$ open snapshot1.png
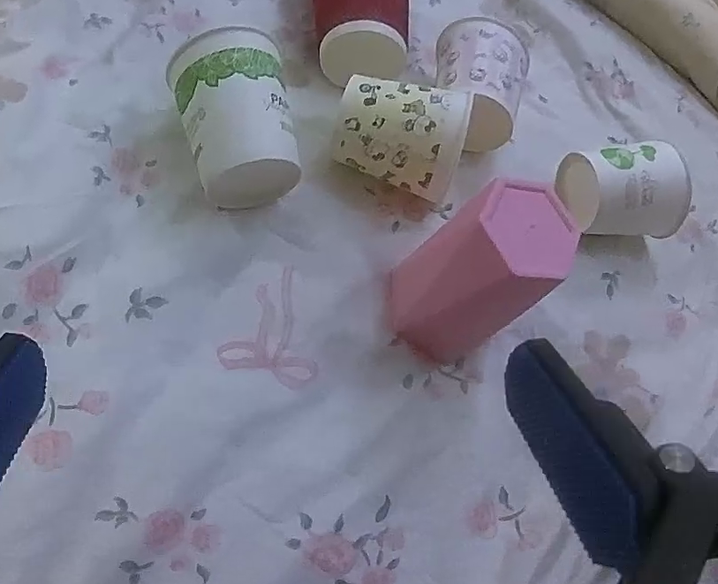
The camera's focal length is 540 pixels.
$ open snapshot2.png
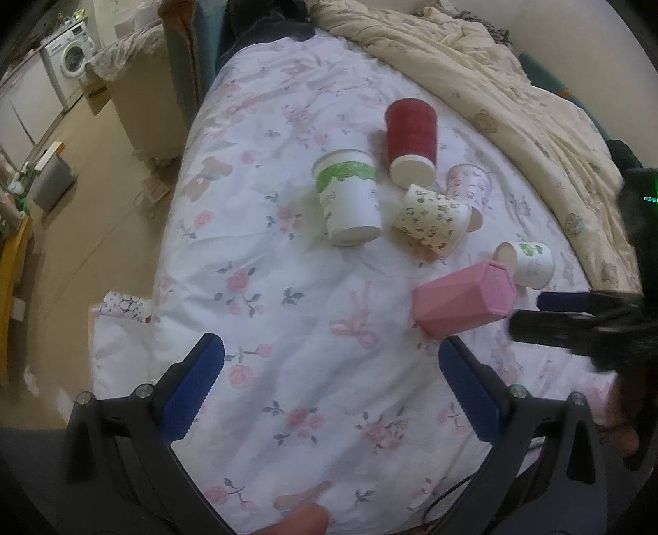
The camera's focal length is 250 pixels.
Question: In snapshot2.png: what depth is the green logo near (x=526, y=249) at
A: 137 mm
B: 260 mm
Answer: B

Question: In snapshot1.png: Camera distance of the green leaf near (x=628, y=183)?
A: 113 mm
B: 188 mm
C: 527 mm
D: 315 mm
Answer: D

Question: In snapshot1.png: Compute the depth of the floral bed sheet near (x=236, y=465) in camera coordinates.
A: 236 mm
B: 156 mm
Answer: A

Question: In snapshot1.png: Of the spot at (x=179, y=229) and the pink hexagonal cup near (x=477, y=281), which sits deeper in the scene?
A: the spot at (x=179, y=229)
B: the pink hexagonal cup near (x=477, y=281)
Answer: A

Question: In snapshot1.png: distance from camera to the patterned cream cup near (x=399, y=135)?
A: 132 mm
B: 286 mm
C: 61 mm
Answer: B

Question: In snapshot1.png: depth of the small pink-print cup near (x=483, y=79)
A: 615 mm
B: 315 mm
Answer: B

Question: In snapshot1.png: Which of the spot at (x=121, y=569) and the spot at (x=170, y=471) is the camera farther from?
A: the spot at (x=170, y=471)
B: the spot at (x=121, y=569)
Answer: A

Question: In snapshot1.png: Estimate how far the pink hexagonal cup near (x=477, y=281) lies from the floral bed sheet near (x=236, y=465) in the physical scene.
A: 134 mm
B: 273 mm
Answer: A

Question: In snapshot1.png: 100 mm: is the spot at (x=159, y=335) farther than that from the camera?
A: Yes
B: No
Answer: A

